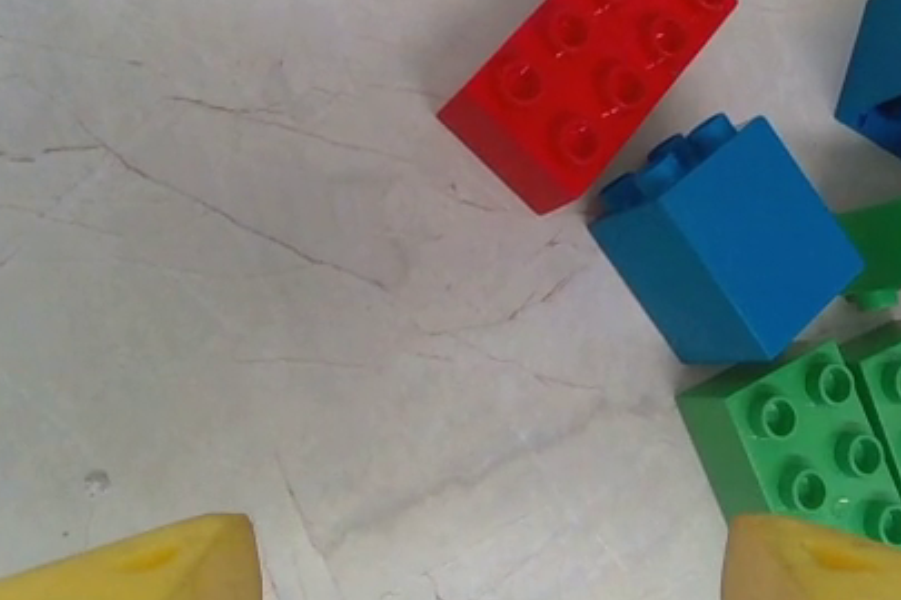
**Question:** If a tool sweeps the red lego at <555, 103> leftward in the camera image, does the red lego at <555, 103> get closer to the blue lego at <717, 232>? Format: JSON
**Answer:** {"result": "no"}

**Question:** If the robot pushed the red lego at <555, 103> sideways toward the blue lego at <717, 232>, would it push to the left or right, as seen by the camera? Format: JSON
**Answer:** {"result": "right"}

